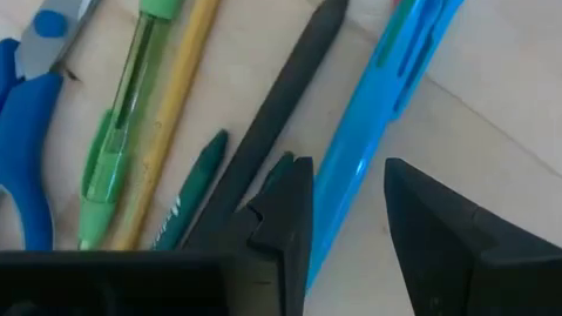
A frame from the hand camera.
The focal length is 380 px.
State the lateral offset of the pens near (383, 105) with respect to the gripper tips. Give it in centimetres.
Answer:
Taken left-right from the claw, the pens near (383, 105) is located 1.1 centimetres to the right.
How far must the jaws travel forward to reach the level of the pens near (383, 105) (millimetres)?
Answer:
Ignoring sideways offset, the pens near (383, 105) is ahead of the fingertips along the gripper's pointing direction by 14 millimetres.
